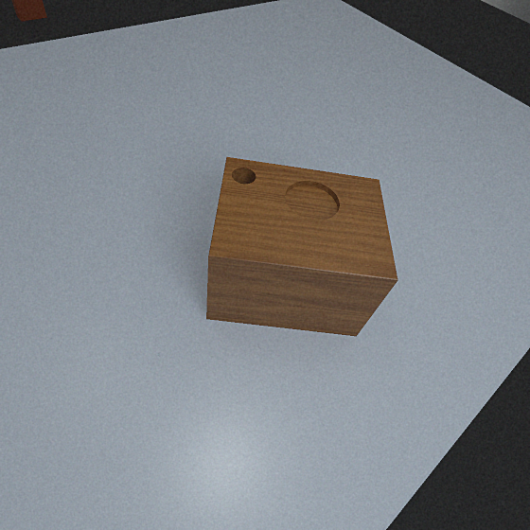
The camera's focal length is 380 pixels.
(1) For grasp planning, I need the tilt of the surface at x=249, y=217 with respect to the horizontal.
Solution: 0°
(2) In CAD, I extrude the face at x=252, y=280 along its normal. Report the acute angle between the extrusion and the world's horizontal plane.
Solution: 0°
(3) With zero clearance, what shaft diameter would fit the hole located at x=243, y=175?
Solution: 17 millimeters
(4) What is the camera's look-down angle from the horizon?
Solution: 53°
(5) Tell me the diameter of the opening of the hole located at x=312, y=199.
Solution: 37 millimeters
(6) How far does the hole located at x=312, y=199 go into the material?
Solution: 5 millimeters
